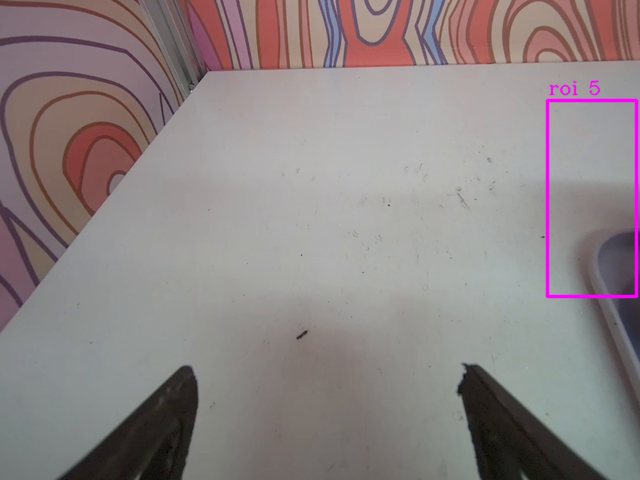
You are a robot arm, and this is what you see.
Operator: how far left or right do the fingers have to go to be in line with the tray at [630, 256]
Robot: Roughly 18.6 cm right.
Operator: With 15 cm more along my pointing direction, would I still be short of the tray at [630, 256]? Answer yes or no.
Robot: no
